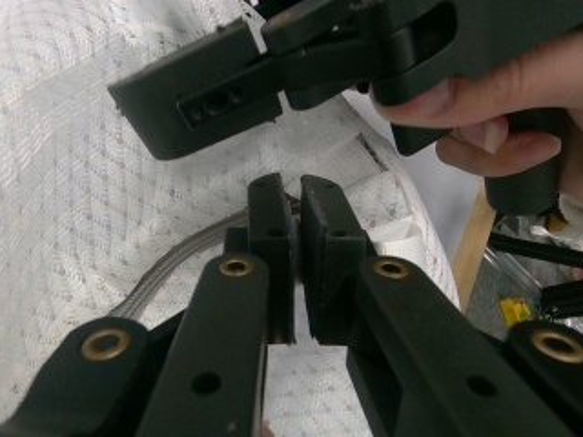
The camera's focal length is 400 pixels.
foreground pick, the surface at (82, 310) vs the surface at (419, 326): The surface at (419, 326)
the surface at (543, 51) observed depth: 11 cm
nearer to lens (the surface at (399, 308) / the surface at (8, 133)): The surface at (399, 308)
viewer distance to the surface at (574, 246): 145 cm
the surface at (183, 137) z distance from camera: 11 cm
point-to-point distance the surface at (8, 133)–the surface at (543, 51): 16 cm
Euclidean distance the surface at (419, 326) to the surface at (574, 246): 170 cm
